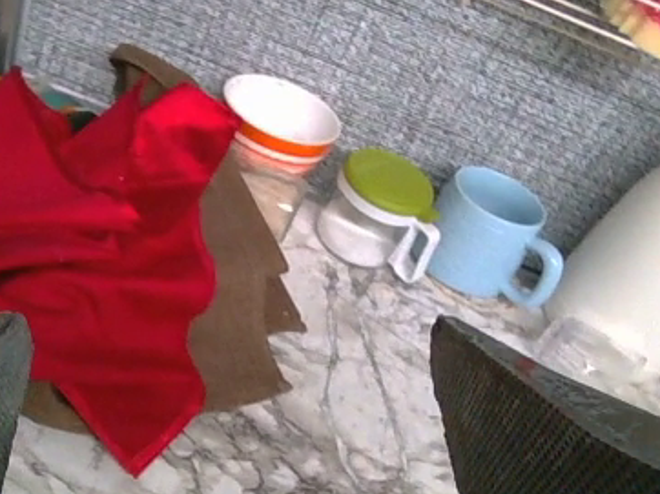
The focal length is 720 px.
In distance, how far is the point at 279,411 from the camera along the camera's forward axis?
0.511m

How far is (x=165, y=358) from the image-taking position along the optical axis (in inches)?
19.01

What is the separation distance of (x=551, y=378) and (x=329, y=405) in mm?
437

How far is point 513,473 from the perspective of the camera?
0.358 ft

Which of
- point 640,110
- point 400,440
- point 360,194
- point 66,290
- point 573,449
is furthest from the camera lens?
point 640,110

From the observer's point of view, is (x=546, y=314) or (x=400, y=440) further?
(x=546, y=314)

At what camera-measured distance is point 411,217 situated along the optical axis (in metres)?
0.623

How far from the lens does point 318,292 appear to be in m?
0.617

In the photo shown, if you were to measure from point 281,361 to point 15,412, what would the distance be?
1.359ft

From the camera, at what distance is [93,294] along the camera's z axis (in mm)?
450

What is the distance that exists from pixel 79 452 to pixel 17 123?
11.24 inches

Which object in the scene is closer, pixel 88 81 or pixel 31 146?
pixel 31 146

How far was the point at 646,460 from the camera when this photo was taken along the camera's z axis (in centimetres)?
8.0

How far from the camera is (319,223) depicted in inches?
26.48

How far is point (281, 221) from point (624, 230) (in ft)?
0.975

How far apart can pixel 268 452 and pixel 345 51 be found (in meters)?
0.394

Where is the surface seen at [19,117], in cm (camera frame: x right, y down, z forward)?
(-25.8, -10.8, 56.4)

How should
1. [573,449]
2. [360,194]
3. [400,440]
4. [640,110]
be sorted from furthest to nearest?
[640,110] → [360,194] → [400,440] → [573,449]

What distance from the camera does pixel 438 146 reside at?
0.749 metres

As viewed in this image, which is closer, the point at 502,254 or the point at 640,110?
the point at 502,254

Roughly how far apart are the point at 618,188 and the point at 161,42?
484 millimetres

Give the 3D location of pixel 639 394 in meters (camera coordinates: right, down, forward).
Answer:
(0.281, 0.136, 0.695)

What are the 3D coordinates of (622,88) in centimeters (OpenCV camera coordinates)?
(26.8, -14.7, 69.7)
